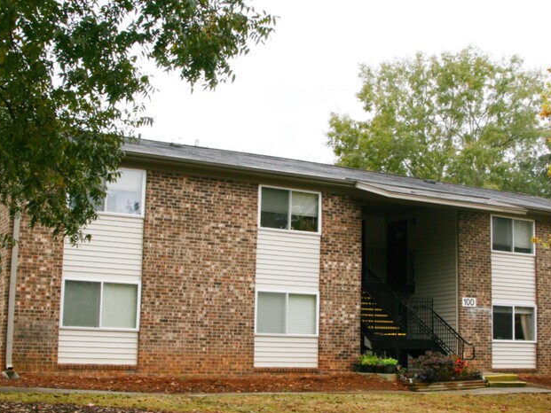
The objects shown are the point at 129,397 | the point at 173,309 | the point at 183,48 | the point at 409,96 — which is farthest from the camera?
the point at 409,96

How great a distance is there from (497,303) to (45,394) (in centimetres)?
1516

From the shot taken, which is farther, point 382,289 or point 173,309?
point 382,289

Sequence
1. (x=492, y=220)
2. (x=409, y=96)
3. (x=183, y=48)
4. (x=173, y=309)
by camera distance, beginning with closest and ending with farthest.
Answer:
1. (x=183, y=48)
2. (x=173, y=309)
3. (x=492, y=220)
4. (x=409, y=96)

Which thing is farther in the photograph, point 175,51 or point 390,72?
point 390,72

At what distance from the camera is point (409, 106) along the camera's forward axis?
160 feet

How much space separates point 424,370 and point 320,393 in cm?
409

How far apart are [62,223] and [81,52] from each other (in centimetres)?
300

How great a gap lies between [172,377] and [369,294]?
741 centimetres

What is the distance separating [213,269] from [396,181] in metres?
8.98

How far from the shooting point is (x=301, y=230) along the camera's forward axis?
72.2 ft

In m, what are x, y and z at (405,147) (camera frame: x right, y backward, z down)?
(7.23, -46.22, -3.29)

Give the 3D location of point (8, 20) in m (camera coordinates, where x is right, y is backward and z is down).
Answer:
(-2.98, -9.48, -2.07)

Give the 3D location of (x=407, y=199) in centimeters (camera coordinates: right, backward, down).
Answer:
(353, -2208, -18)

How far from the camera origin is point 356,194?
22827mm

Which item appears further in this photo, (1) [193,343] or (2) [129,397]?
(1) [193,343]

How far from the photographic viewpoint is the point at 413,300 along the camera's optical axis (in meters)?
26.1

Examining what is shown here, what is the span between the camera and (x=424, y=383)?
20.6m

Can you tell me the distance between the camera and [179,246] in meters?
20.3

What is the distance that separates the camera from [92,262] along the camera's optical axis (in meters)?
19.5

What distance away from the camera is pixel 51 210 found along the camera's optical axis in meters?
11.9

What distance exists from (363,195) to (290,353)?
188 inches

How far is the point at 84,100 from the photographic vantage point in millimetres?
11552
